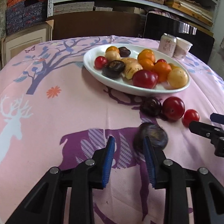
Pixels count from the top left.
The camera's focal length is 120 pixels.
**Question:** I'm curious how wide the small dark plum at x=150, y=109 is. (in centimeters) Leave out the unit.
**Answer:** 3.3

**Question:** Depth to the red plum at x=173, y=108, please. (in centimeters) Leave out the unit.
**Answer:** 17.2

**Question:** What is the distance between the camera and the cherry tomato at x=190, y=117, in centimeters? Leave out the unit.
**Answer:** 17.8

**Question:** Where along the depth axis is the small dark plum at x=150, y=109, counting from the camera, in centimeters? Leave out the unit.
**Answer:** 17.6

